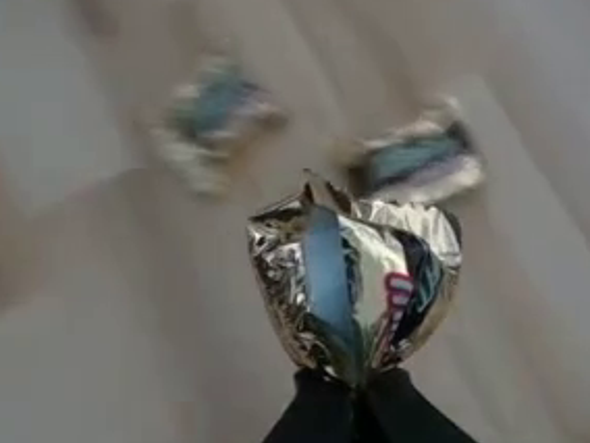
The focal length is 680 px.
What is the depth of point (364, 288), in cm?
10.0
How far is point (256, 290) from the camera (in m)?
0.215
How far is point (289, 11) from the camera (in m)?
0.236
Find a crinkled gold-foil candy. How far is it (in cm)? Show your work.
Location: (354, 256)
Edges: (251, 263), (446, 308)
Size in the image = sqrt((446 - 251)^2 + (308 - 263)^2) = 200 px
True size ≈ 3.1 cm
Depth = focal length * true size / size in the image = 680 * 3.1 / 200 = 10.5 cm
